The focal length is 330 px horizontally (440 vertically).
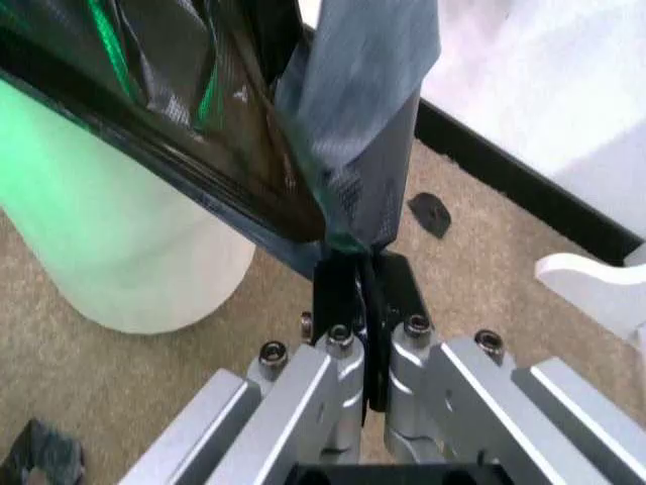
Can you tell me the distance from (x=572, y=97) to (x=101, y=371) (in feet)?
2.07

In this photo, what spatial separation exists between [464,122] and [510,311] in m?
0.24

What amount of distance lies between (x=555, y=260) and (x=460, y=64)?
25.3 cm

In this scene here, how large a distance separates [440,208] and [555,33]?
223 mm

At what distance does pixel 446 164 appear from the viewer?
54.4cm

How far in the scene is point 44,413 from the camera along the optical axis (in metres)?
0.28

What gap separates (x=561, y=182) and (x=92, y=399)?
65.6 cm

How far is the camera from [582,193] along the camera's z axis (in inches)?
20.32

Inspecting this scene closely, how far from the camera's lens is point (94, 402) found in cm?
28.8

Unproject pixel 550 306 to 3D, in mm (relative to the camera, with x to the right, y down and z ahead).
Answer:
(320, 66, 452)

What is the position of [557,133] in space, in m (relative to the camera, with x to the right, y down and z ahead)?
(0.358, -0.123, 0.491)

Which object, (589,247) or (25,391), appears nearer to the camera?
(25,391)

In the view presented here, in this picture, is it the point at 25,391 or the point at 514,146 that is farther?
the point at 514,146

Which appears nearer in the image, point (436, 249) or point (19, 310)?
point (19, 310)

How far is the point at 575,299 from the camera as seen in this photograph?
0.46 metres

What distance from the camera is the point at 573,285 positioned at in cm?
45.2

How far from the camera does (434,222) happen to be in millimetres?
473

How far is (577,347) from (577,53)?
29.2 cm

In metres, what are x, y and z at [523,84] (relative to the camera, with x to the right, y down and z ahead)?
(0.297, -0.173, 0.476)

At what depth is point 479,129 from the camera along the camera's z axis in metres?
0.53

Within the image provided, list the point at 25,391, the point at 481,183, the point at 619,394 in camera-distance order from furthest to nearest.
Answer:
the point at 481,183 → the point at 619,394 → the point at 25,391

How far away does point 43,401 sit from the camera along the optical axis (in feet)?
0.93

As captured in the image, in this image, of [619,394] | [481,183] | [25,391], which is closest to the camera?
[25,391]
